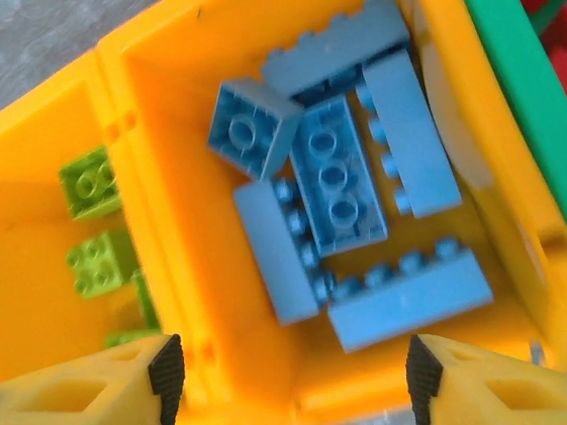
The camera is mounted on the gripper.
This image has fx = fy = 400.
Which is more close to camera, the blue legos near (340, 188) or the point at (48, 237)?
the blue legos near (340, 188)

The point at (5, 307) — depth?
196 mm

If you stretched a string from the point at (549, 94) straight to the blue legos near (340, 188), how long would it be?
89 mm

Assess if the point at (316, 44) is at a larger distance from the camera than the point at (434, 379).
yes

